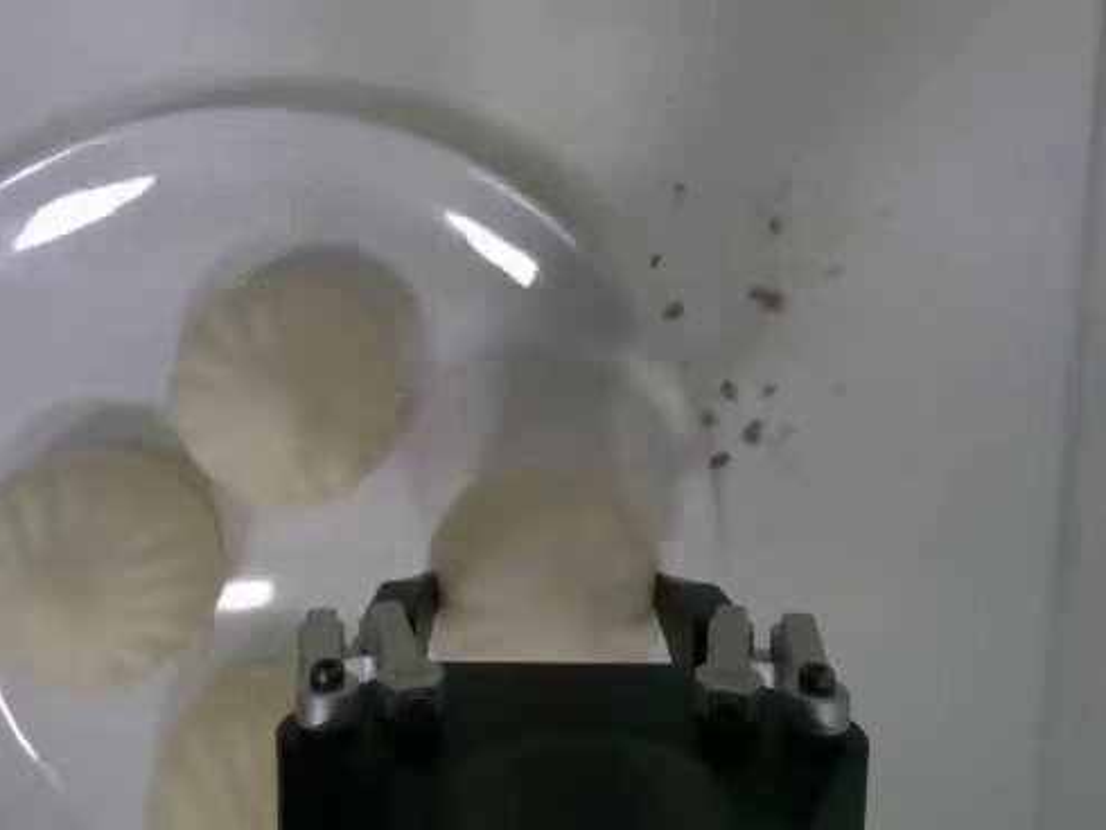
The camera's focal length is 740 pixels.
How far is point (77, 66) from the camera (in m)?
0.26
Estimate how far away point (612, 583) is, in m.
0.23
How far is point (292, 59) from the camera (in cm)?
27.3
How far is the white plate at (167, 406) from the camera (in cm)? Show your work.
Real span ≈ 18.6 cm
Endpoints: (55, 153), (275, 648)
Span in the image = √((275 − 55)² + (648 − 153)²) = 542 px
Depth = focal length × real span / span in the image = 740 × 18.6 / 542 = 25.4 cm
